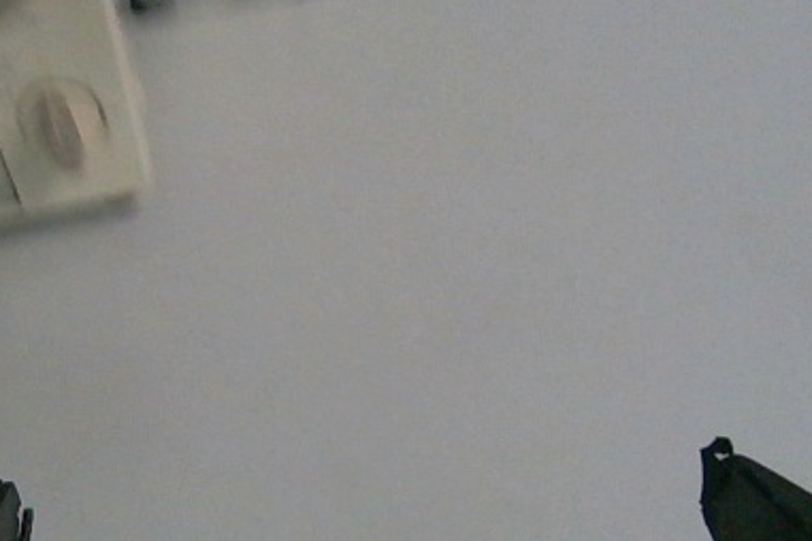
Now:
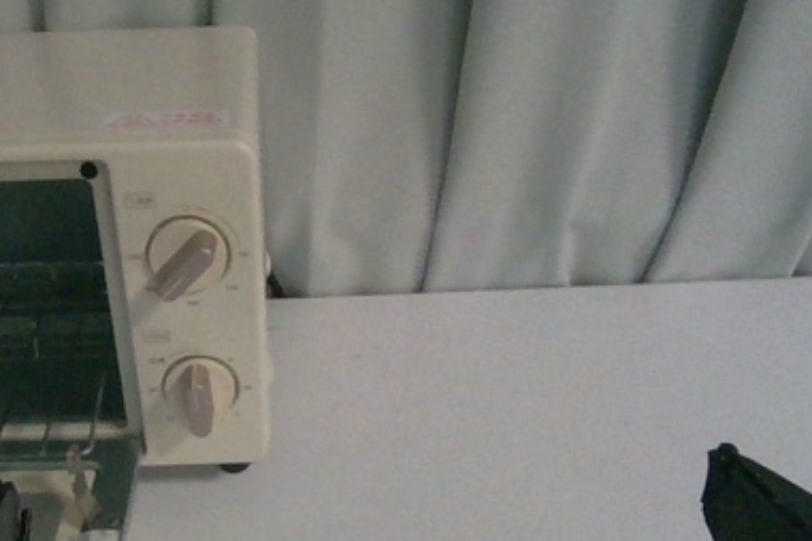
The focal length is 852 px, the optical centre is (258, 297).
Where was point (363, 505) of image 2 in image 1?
[258, 218]
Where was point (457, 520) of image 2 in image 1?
[354, 218]
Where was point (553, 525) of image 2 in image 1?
[450, 208]
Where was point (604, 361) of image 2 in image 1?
[494, 34]
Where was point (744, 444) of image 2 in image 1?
[636, 100]
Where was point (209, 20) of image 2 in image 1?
out of view
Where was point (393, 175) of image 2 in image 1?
out of view
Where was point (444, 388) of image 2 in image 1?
[331, 86]
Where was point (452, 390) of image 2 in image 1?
[340, 87]
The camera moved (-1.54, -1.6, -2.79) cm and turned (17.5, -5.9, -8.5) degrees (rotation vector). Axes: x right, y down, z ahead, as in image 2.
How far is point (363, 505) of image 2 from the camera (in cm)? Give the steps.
In image 1: (258, 218)
Lens distortion: small
Without the rotation = (258, 218) rotated by (-17.5, 5.9, 8.5) degrees = (339, 488)
Disparity in x = 339 - 363 = -24 px
Pixels from centre = 339 - 258 = 81 px
Depth = (focal length * move right - pixels from centre * move ahead) / disparity = (852 * (-1.54) - 81 * (-2.79)) / (-24) = (-1312.08 - (-225.99)) / (-24) = -1086.09 / (-24) = 45.3 cm
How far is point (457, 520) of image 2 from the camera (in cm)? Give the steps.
In image 1: (354, 218)
Lens distortion: small
Without the rotation = (354, 218) rotated by (-17.5, 5.9, 8.5) degrees = (439, 504)
Disparity in x = 439 - 457 = -18 px
Pixels from centre = 439 - 258 = 181 px
Depth = (focal length * move right - pixels from centre * move ahead) / disparity = (852 * (-1.54) - 181 * (-2.79)) / (-18) = (-1312.08 - (-504.99)) / (-18) = -807.09 / (-18) = 44.8 cm
